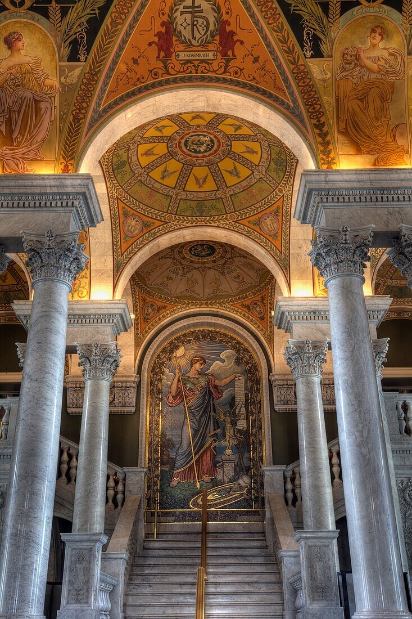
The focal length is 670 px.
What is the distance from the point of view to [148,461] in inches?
553

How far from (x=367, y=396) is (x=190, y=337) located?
346 inches

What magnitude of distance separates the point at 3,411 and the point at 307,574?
783 cm

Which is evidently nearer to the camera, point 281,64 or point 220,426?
point 281,64

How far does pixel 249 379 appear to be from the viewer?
14984mm

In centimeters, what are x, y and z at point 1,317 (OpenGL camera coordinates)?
(-486, -19, -1597)

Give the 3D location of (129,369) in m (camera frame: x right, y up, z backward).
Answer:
(-1.67, -1.31, -14.64)

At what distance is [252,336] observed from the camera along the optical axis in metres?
15.2

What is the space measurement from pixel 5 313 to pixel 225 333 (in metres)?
5.25

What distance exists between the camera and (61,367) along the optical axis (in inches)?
288

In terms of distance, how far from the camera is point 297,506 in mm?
12633

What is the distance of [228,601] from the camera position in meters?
9.98

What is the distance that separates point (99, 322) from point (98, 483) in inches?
104

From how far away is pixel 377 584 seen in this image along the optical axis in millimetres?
6113

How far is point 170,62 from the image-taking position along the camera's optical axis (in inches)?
350

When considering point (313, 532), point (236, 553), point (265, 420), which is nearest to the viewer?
point (313, 532)

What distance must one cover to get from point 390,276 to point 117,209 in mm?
6966

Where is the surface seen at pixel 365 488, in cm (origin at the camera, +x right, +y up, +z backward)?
(155, -174, -650)

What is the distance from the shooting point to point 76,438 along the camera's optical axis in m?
13.9

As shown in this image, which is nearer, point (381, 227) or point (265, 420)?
point (381, 227)

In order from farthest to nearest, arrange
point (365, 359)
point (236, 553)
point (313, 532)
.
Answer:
point (236, 553)
point (313, 532)
point (365, 359)

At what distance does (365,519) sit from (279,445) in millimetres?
7779
